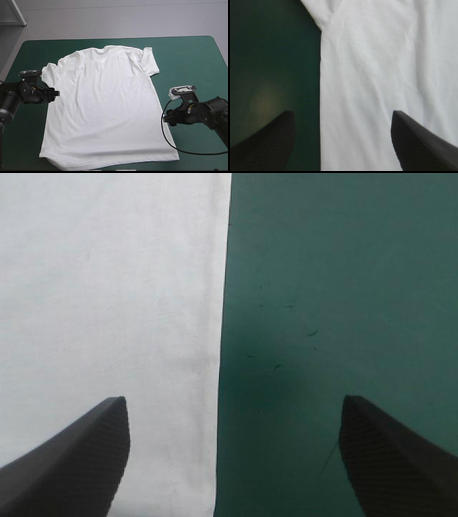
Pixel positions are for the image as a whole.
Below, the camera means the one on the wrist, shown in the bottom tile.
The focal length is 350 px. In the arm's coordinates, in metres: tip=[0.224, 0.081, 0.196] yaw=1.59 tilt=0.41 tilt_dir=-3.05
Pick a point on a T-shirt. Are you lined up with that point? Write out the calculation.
T-shirt: at (107, 295)
Spot straight below the gripper: (234, 384)
Error right in the image ≈ -0.087 m
Error up in the image ≈ 0.059 m
Image right, in the arm's axes = (cos(yaw), sin(yaw)) = (cos(1.59), sin(1.59)) = (-0.019, 1.000)
Image up, in the arm's axes = (-sin(yaw), cos(yaw)) = (-1.000, -0.019)
Move = error right * image right + error up * image up = -0.087 * (-0.019, 1.000) + 0.059 * (-1.000, -0.019) = (-0.057, -0.088) m
Target = tip + move = (0.224, 0.081) + (-0.057, -0.088) = (0.167, -0.007) m
Length of the move = sqrt((-0.057)^2 + (-0.088)^2) = 0.105 m
Lined up (within 0.02 m)? 0.105 >= 0.02, so no
